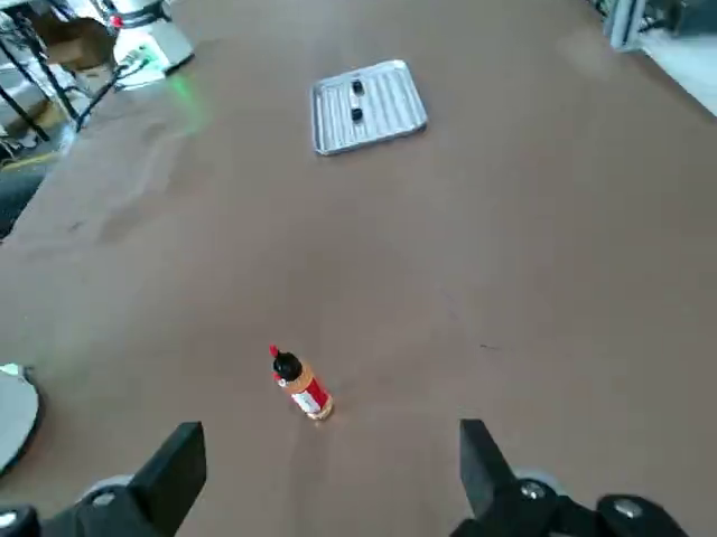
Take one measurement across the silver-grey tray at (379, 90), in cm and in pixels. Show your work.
Actual size: about 19.8 cm
Opposite edges: (313, 119), (417, 92)
Apparent size = sqrt((417 - 313)^2 + (119 - 92)^2) = 107 px
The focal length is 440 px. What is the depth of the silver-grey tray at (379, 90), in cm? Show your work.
Distance = focal length * actual size / apparent size = 440 * 19.8 / 107 = 81.4 cm
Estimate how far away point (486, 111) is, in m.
0.71
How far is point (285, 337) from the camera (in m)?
0.53
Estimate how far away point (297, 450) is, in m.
0.44
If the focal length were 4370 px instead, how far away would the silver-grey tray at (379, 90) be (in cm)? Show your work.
Distance = focal length * actual size / apparent size = 4370 * 19.8 / 107 = 808.7 cm
